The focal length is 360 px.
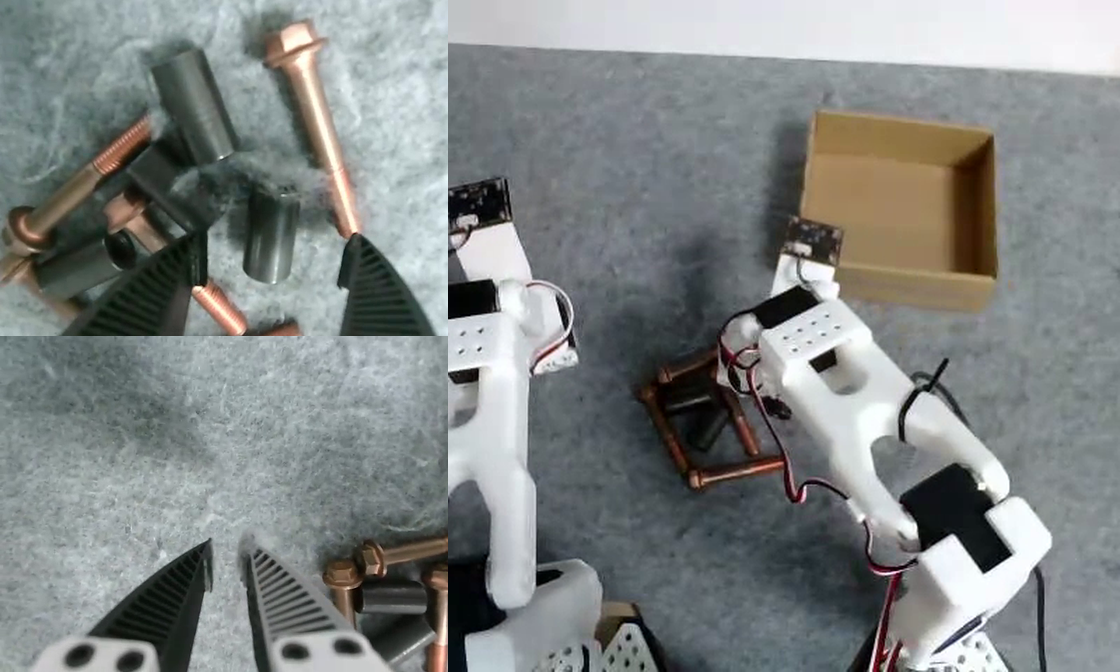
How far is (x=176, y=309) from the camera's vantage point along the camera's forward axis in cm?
9.5

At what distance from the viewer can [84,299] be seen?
0.154 m

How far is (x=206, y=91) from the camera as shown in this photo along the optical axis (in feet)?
0.368

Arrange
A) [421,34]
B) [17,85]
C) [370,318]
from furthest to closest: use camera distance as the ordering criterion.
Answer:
[17,85] > [421,34] > [370,318]

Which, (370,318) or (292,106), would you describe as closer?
(370,318)

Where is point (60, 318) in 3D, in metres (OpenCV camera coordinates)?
(-0.072, 0.066, 0.159)

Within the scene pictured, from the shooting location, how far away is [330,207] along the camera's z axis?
12.9 centimetres

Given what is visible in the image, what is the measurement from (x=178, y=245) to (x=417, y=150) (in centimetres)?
8.5

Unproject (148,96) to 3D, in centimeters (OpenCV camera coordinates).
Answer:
(-2.6, -2.5, 12.7)

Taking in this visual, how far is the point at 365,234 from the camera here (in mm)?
130

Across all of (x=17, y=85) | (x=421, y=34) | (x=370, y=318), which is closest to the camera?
(x=370, y=318)

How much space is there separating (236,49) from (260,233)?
6.2 centimetres

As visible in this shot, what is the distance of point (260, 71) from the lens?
0.120 meters

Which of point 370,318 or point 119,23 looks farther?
point 119,23

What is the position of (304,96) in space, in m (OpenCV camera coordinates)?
(0.026, -0.023, 0.114)

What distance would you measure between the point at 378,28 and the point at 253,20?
0.039 m

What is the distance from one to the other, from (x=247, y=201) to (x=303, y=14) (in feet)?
0.215

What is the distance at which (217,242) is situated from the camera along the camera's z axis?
0.458ft

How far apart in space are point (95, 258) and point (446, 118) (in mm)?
130

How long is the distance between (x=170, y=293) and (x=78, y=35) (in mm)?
90

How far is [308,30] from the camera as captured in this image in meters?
0.107

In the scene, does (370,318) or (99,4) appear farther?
(99,4)

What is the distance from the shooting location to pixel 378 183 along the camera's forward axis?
125 mm
